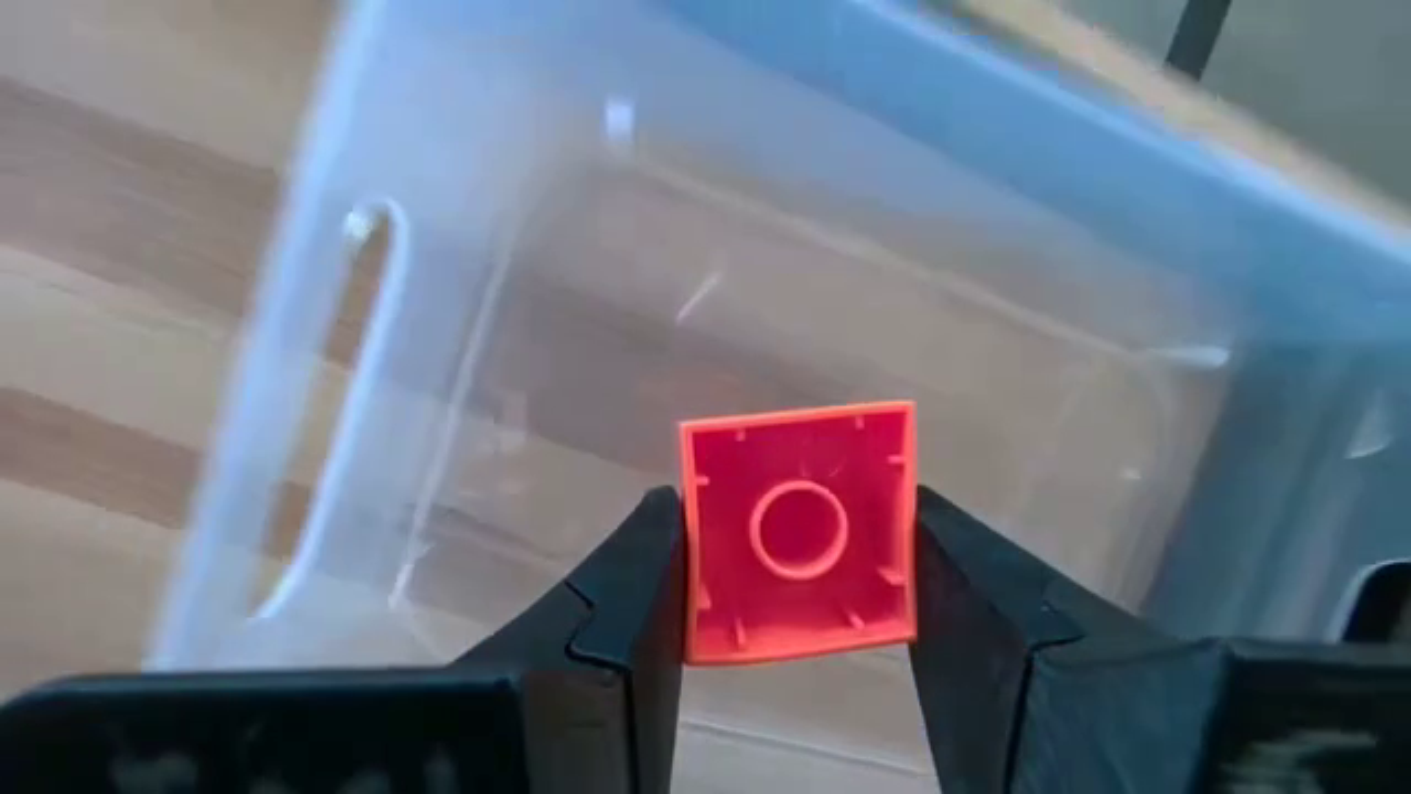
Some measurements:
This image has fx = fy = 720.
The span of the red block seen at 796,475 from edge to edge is 29mm.
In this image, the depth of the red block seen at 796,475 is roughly 94mm.
